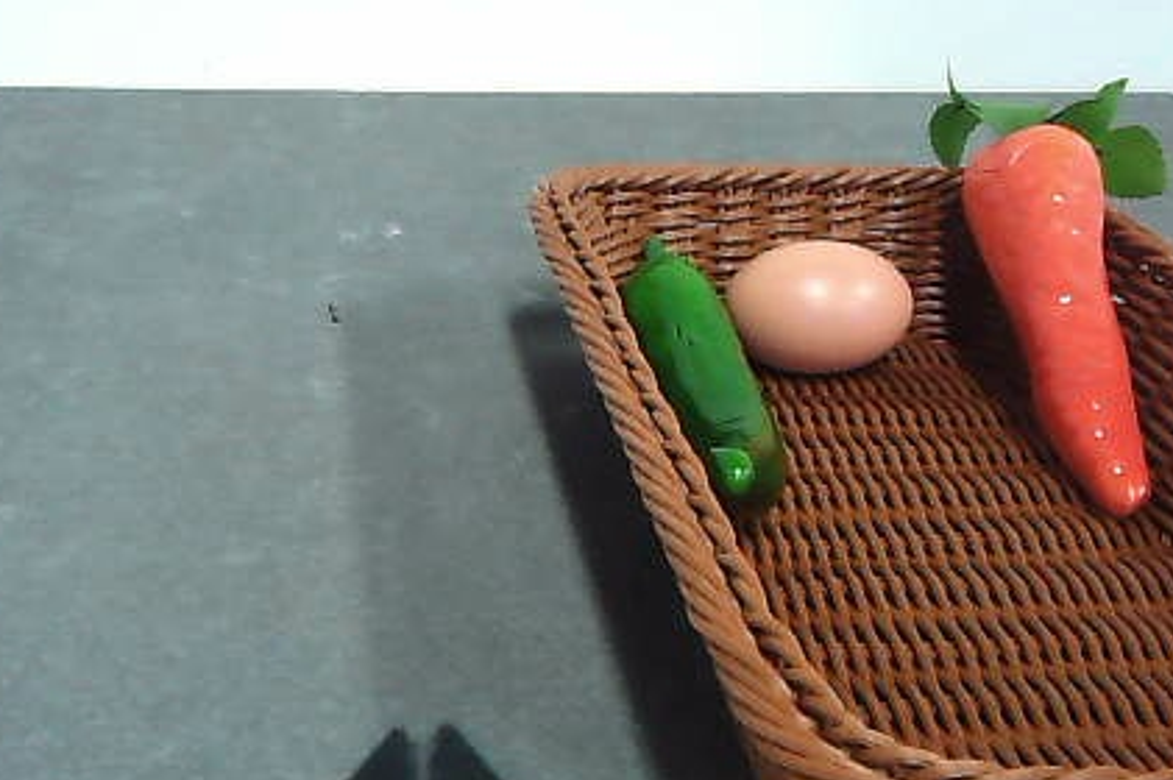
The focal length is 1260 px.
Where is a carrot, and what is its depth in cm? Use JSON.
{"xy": [1060, 302], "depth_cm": 40.4}
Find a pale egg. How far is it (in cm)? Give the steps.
Location: (820, 302)
Endpoints: (820, 240), (820, 374)
Span in the image = 374 - 240 = 134 px
Physical span ≈ 4.7 cm
Distance = focal length * physical span / span in the image = 1260 * 4.7 / 134 = 44.2 cm
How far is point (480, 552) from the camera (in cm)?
37.0
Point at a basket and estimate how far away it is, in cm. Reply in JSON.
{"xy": [962, 711], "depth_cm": 30.8}
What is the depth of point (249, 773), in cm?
29.6
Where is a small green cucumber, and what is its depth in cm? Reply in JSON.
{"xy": [703, 366], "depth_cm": 37.2}
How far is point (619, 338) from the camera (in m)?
0.339
